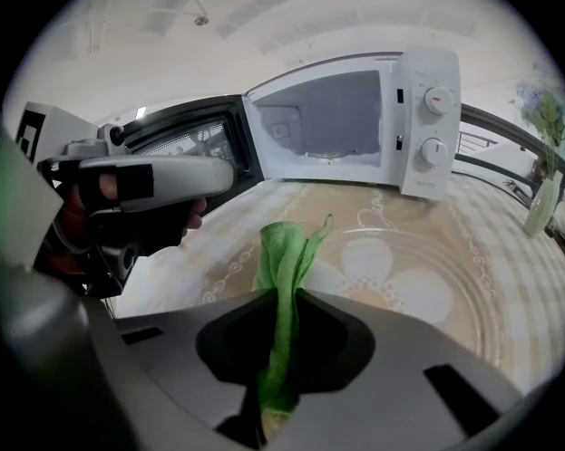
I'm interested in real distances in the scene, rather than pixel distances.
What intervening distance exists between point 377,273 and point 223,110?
40.2 cm

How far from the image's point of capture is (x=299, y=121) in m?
0.443

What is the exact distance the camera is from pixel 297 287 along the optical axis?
0.102m

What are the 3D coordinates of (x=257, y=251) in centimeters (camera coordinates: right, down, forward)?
(-3.7, 3.7, 19.5)

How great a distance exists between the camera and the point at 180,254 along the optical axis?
9.11 inches

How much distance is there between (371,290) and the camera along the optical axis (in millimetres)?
112

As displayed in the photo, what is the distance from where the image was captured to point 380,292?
4.21 inches

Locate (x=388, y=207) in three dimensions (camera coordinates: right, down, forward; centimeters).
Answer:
(18.3, -3.0, 19.9)

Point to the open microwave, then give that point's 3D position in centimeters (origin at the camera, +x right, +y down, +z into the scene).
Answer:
(357,120), at (22.4, -31.6, 31.9)

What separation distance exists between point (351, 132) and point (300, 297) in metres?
0.480

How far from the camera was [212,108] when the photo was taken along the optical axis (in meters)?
0.219

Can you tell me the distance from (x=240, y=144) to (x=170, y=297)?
345mm

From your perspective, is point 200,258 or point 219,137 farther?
point 219,137

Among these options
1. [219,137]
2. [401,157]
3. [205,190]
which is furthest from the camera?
[219,137]

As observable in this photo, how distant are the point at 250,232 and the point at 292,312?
0.163 m

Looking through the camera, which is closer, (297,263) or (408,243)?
(297,263)

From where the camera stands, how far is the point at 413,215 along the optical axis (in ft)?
0.553

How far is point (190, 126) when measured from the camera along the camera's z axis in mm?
214

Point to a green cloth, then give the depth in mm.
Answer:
(285, 255), 113 mm
